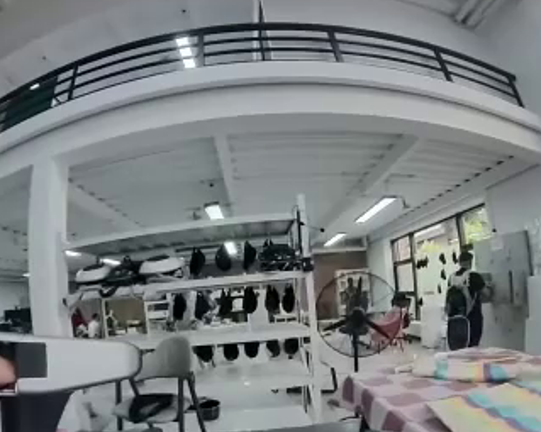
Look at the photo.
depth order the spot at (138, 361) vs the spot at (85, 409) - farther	the spot at (85, 409)
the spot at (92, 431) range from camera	4.3 ft
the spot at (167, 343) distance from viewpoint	4.6 ft
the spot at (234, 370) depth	6.1 ft
